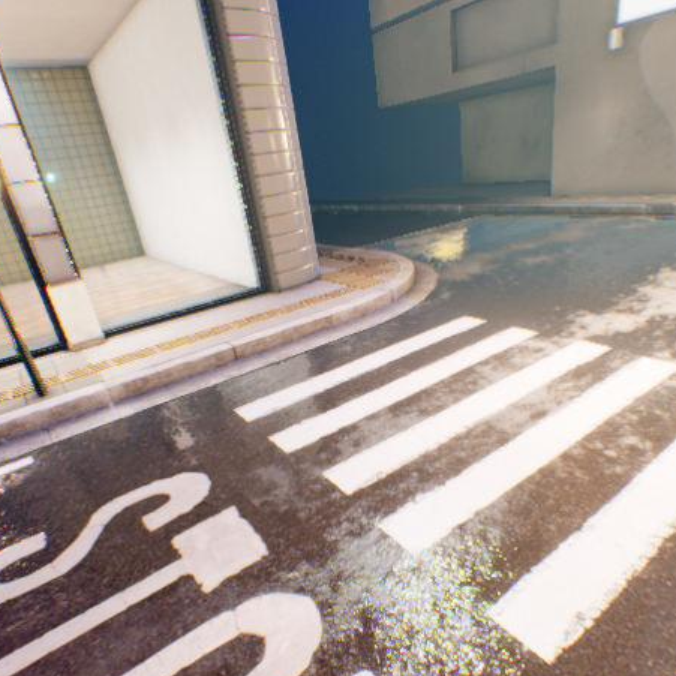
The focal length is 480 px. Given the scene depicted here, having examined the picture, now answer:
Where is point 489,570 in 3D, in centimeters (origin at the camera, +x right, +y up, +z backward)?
(79, -120, -234)

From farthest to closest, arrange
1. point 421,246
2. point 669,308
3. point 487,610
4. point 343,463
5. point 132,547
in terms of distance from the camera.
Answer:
point 421,246
point 669,308
point 343,463
point 132,547
point 487,610

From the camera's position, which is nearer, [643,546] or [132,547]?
[643,546]

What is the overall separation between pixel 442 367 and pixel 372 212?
48.7ft

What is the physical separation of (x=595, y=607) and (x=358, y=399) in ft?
8.57

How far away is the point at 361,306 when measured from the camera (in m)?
6.56

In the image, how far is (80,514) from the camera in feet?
11.0

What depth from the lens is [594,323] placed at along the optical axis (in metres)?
5.27

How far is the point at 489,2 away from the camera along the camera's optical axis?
14.7 metres

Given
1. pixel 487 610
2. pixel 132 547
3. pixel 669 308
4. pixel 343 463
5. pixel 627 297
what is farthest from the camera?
pixel 627 297

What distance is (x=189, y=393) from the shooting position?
16.5ft

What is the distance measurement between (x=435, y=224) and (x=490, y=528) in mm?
12169

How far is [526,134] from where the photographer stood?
1923cm

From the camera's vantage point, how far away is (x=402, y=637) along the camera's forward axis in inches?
81.3

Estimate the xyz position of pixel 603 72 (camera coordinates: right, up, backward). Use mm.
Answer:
(6631, 6537, -12263)

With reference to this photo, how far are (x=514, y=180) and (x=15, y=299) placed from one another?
18.0 meters

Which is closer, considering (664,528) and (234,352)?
(664,528)

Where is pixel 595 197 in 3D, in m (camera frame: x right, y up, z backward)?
(7.02, 3.77, -13.07)

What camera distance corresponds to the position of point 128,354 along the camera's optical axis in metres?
5.86

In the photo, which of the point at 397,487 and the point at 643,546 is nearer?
the point at 643,546

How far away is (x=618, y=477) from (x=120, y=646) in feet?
9.66

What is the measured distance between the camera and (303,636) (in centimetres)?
216

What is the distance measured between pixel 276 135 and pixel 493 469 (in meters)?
5.84
